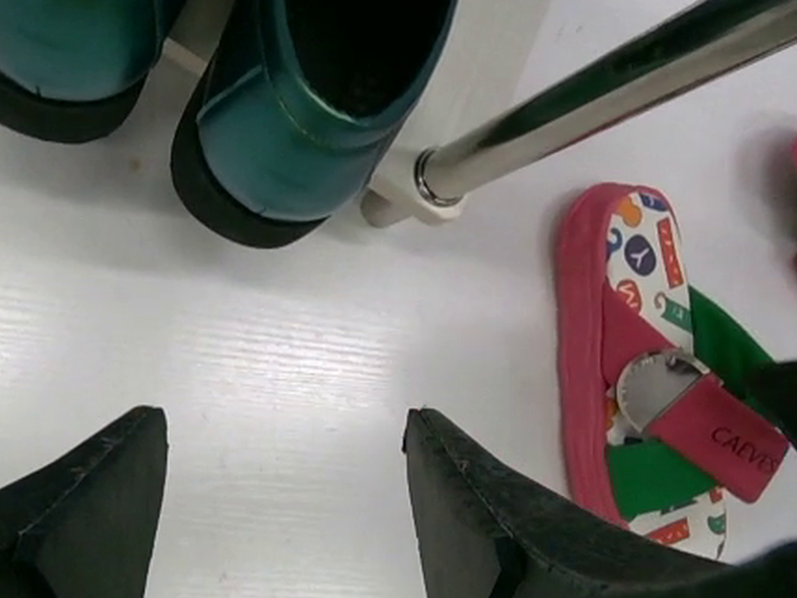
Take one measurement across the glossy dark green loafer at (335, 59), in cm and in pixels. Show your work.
Real size ≈ 7.0 cm
Edge pixels: (231, 20), (422, 91)
Size in the image = √((422 − 231)² + (91 − 20)²) = 204 px
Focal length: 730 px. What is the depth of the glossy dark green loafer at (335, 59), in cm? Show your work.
Depth = focal length × real size ÷ size in the image = 730 × 7.0 ÷ 204 = 25.0 cm
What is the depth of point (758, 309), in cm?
54.2
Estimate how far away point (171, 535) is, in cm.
36.0
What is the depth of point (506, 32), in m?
0.389
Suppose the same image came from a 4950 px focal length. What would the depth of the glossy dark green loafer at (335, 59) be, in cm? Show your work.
Depth = focal length × real size ÷ size in the image = 4950 × 7.0 ÷ 204 = 169.9 cm
